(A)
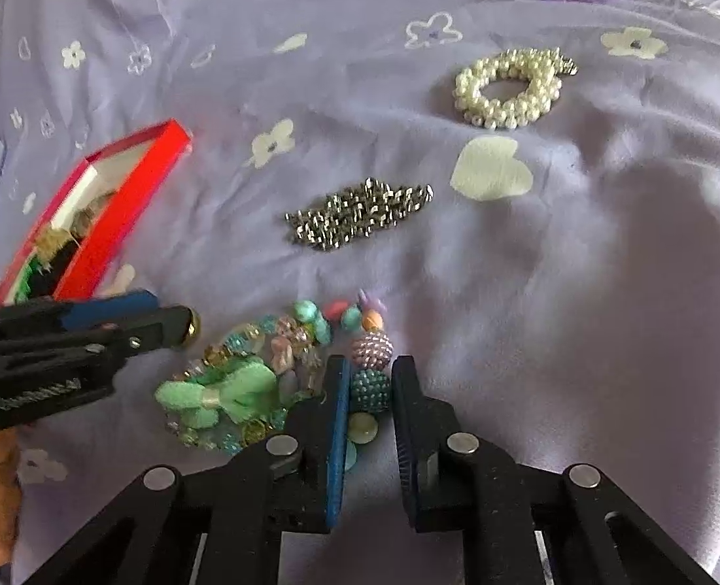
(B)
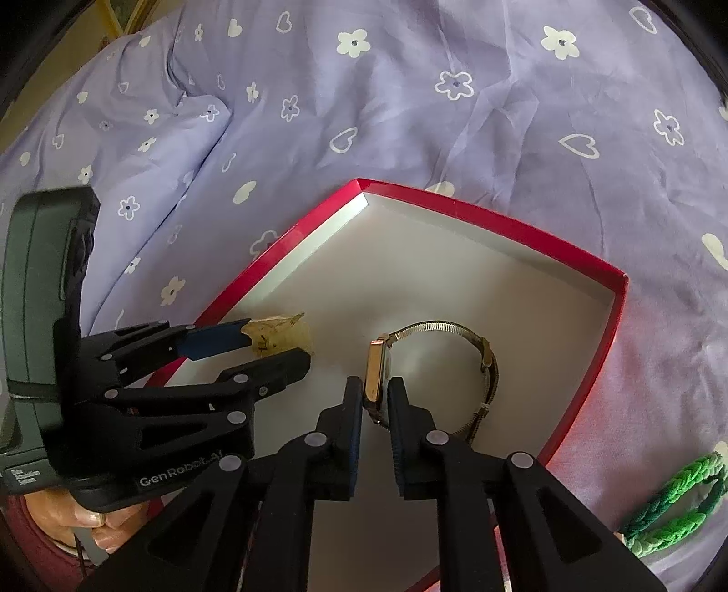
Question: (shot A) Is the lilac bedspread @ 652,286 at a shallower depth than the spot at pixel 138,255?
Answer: Yes.

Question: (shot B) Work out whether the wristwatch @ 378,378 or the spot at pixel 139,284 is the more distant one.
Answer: spot at pixel 139,284

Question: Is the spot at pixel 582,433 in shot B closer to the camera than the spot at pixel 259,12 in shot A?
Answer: Yes.

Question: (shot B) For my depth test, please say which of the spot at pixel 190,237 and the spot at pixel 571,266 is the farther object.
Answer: spot at pixel 190,237

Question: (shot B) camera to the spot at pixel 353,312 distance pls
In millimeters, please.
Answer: 171

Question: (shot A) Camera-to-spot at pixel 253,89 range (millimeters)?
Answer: 302

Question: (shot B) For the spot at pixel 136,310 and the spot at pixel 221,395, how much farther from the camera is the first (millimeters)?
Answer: 177

